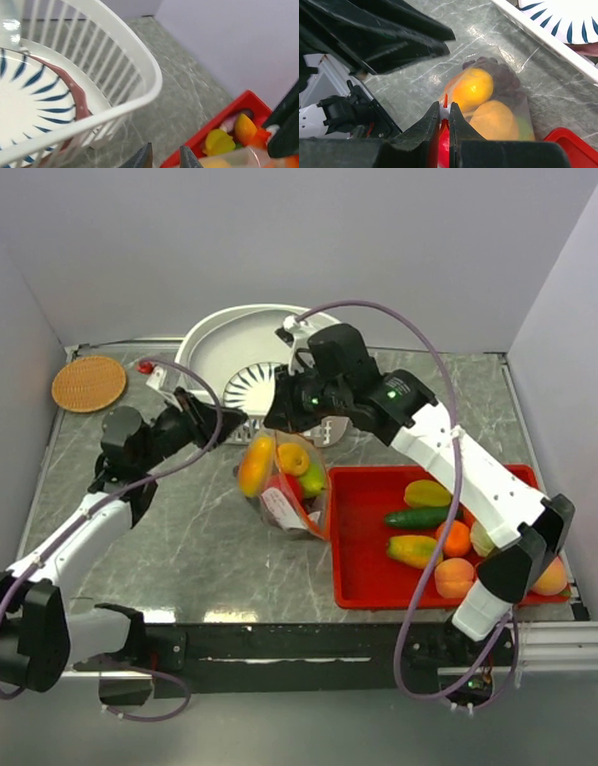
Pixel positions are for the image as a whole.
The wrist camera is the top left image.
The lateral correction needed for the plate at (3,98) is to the left.
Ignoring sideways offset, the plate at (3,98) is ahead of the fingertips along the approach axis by 15.6 centimeters.
